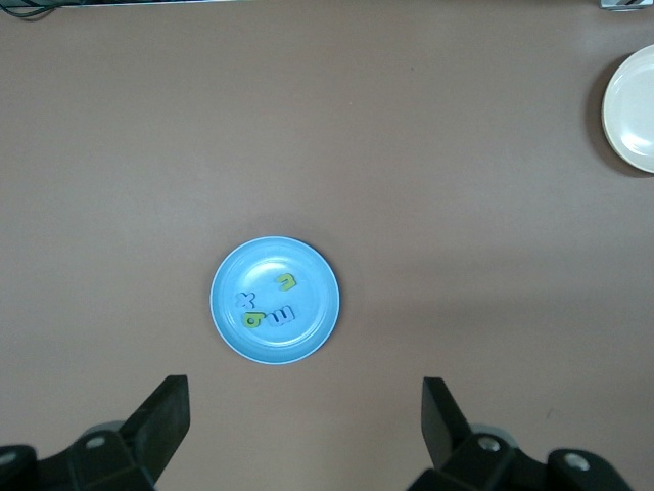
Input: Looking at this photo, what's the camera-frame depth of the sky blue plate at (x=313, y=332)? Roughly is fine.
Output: 63 cm
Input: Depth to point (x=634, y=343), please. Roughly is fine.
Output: 65 cm
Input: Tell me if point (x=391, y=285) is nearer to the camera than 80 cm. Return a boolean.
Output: true
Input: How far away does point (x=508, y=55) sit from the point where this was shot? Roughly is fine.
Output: 63 cm
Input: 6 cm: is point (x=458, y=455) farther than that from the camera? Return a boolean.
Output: true
